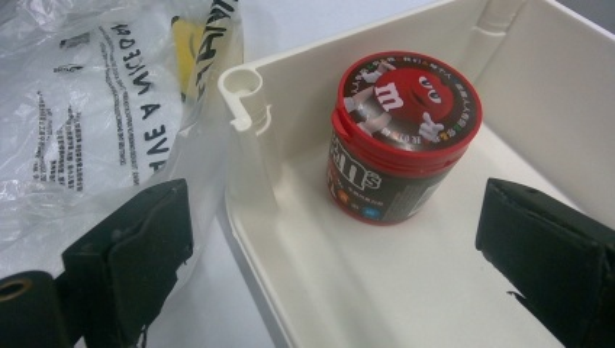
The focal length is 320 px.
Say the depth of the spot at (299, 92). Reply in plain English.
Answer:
In this image, the depth of the spot at (299, 92) is roughly 16.5 cm.
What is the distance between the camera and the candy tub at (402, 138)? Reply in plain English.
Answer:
Looking through the camera, the candy tub at (402, 138) is about 12.9 cm away.
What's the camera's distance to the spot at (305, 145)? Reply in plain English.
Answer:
The spot at (305, 145) has a depth from the camera of 20.2 cm.
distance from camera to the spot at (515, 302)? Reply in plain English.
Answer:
The range from the camera to the spot at (515, 302) is 16.8 cm.
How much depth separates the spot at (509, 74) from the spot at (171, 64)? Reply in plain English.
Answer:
Depth-wise, the spot at (171, 64) exceeds the spot at (509, 74) by 3.2 cm.
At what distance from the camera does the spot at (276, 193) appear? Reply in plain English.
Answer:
The range from the camera to the spot at (276, 193) is 19.4 cm.
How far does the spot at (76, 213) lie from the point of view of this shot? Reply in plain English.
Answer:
In camera coordinates, the spot at (76, 213) has a depth of 16.8 cm.
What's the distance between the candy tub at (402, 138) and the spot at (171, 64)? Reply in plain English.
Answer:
The real-world distance between the candy tub at (402, 138) and the spot at (171, 64) is approximately 19.5 cm.
